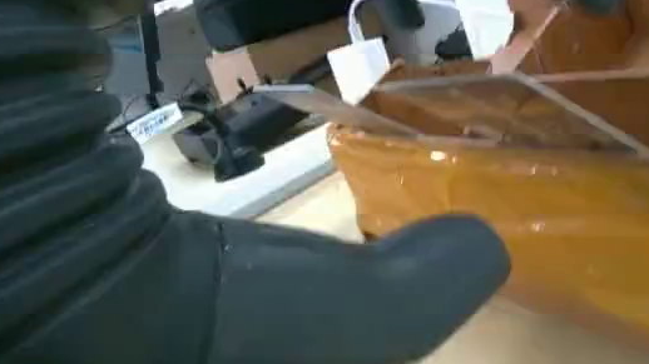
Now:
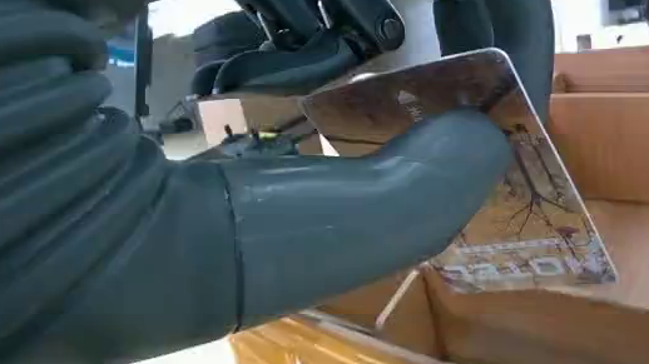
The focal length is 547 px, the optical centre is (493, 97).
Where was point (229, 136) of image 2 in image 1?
[244, 90]
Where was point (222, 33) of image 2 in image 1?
out of view
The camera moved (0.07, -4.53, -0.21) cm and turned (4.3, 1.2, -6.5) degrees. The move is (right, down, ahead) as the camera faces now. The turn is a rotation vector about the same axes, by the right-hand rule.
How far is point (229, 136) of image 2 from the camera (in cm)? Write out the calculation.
Match in image 1: (244, 90)
Lens distortion: small
With the camera's turn undone = (244, 90) rotated by (-4.3, -1.2, 6.5) degrees = (230, 102)
Shift in y = 102 - 136 = -34 px
Pixels from centre = 102 - 97 = 5 px
Depth = (focal length * move down - pixels from centre * move ahead) / shift = (547 * (-4.53) - 5 * (-0.21)) / (-34) = (-2477.91 - (-1.05)) / (-34) = -2476.86 / (-34) = 72.8 cm
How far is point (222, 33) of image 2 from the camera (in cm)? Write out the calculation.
Match in image 1: out of view, so can't triangulate
Estimated depth ≈ 70.3 cm
